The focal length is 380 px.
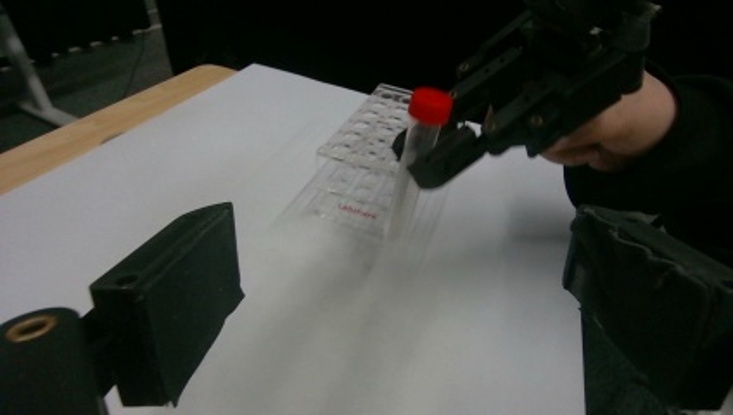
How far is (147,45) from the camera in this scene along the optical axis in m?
2.148

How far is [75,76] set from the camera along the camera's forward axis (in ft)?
5.857

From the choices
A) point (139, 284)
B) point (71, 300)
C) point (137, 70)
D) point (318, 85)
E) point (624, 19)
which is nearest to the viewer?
point (139, 284)

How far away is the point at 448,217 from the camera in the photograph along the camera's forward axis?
1.241ft

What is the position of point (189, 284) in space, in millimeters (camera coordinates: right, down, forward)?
(-35, 15, 75)

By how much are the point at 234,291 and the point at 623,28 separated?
0.216m

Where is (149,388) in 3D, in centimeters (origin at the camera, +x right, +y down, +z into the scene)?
(-4.0, 3.3, 6.8)

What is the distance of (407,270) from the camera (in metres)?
0.320

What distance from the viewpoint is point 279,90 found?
0.546 meters

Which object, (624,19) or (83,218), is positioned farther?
(83,218)

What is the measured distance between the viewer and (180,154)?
1.337 ft

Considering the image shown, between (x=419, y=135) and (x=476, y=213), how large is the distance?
21.3cm

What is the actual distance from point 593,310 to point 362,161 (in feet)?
0.800

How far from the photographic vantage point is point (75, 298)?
0.268m

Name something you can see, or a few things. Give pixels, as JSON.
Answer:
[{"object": "clear rack", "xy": [363, 163]}]

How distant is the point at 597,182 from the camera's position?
265 mm

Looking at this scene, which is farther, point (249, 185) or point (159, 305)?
point (249, 185)

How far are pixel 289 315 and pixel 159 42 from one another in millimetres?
2492
